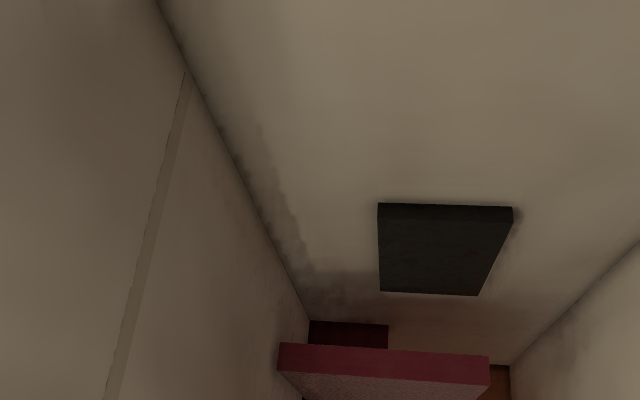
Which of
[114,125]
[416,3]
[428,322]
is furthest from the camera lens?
[428,322]

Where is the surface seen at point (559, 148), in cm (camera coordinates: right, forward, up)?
(32.2, 74.2, 6.9)

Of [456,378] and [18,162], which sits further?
[456,378]

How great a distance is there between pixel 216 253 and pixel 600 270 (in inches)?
31.15

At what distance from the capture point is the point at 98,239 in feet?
1.550

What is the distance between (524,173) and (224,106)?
0.440 meters

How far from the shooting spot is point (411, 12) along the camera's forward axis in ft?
1.809

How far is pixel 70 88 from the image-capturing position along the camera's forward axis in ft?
1.396

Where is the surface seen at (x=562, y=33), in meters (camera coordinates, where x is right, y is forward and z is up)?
(0.245, 0.558, 0.168)

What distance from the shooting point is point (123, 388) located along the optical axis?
525 millimetres

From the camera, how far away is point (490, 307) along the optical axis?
4.623ft

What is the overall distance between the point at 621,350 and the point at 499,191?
45.0 centimetres

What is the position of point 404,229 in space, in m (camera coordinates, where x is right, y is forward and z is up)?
(0.145, 0.951, -0.051)

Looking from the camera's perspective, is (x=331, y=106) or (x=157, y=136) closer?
(x=157, y=136)

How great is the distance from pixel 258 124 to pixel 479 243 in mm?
464

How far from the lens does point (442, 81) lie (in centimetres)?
64.1

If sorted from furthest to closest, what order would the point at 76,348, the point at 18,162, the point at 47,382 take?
1. the point at 76,348
2. the point at 47,382
3. the point at 18,162

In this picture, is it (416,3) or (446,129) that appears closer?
(416,3)

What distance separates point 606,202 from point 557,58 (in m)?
0.369

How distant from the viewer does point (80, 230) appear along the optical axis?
0.445 metres

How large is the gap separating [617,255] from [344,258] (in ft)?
1.738

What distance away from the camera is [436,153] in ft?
2.561

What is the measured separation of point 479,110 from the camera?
0.684m
